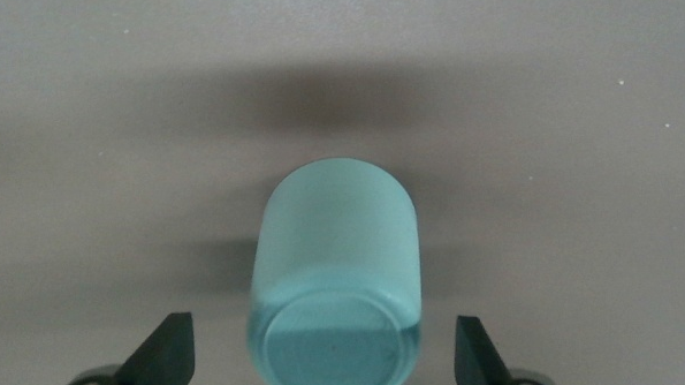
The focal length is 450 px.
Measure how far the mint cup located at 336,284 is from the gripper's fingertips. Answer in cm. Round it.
It measures 4 centimeters.
